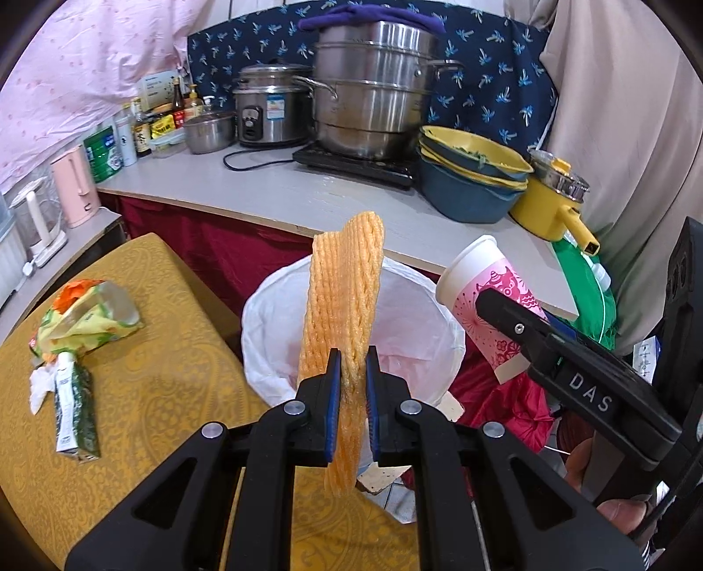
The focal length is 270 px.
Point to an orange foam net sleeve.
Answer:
(340, 307)

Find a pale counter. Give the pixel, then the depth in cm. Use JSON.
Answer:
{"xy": [307, 197], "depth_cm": 48.3}

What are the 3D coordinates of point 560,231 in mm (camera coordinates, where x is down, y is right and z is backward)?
(-120, 463, -463)

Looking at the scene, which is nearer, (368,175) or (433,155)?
(433,155)

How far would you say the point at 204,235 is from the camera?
0.655 metres

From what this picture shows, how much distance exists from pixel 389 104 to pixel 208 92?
0.951 meters

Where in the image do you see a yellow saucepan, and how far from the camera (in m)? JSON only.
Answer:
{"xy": [548, 206], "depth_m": 0.436}

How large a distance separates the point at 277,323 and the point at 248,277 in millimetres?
414

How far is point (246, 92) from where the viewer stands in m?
0.565

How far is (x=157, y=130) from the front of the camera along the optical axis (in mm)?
704

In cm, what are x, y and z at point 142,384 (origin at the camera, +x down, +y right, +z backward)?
(11.5, -24.5, -22.7)

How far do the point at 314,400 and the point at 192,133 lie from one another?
886mm

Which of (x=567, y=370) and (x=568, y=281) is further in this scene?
(x=568, y=281)

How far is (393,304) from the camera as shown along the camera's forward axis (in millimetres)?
416

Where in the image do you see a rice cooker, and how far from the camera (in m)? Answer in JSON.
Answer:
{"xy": [270, 105], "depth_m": 0.588}

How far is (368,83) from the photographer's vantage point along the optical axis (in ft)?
1.319

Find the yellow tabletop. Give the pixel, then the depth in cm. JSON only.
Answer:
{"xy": [145, 387], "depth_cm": 22.6}

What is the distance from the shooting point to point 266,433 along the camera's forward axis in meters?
0.062

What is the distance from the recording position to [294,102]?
613 millimetres

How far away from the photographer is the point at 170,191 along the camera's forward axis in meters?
0.494

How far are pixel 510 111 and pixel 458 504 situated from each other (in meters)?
0.831

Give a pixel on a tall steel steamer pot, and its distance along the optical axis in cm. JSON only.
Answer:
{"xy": [374, 92], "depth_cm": 41.7}

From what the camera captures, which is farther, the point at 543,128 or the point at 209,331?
the point at 543,128
